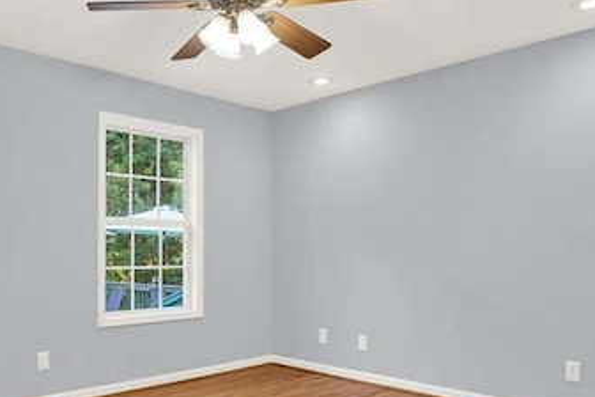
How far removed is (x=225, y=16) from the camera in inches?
103

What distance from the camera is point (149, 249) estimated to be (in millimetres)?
4577

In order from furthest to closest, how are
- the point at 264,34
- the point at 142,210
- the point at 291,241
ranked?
1. the point at 291,241
2. the point at 142,210
3. the point at 264,34

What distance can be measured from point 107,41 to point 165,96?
3.49 feet

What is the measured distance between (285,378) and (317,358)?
457 millimetres

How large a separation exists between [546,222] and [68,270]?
3458mm

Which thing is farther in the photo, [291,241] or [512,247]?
[291,241]

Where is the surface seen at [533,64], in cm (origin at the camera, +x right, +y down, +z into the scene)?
(161, -91, 411)

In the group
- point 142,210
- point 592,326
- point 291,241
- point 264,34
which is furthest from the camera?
point 291,241

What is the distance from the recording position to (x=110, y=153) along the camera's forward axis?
4.35 metres

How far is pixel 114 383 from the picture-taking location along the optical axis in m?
4.02

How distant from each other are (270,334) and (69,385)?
2.23m

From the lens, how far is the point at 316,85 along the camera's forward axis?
485cm

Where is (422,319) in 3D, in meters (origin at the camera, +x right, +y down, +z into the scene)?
(0.99, 1.00, 4.45)

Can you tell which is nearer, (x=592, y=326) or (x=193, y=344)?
(x=592, y=326)

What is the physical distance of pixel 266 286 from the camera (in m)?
5.46

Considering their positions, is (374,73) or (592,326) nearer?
(592,326)

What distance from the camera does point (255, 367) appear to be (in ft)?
16.9

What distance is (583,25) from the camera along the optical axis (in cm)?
383

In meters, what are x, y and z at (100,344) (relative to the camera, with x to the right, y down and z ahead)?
(-1.57, 1.16, 3.96)

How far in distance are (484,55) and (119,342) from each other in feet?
11.7

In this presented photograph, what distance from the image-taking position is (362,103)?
4.99 meters

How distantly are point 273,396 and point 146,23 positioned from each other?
2877mm
